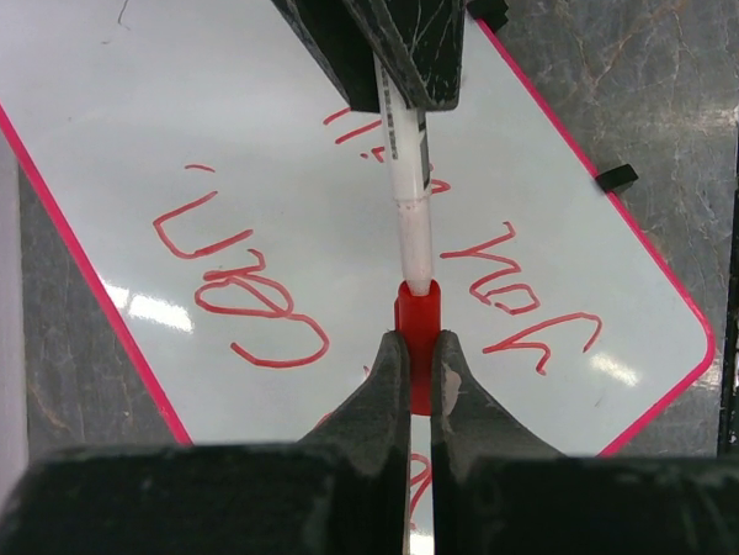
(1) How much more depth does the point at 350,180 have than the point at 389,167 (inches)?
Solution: 7.8
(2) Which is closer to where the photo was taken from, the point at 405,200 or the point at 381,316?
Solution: point at 405,200
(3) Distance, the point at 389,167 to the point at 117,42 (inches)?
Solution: 10.9
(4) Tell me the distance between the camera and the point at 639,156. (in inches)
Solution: 14.1
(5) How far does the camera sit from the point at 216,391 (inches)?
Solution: 10.8
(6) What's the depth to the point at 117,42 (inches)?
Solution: 12.9
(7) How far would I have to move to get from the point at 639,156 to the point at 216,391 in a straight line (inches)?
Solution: 12.4
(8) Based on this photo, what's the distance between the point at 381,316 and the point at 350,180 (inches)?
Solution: 3.3
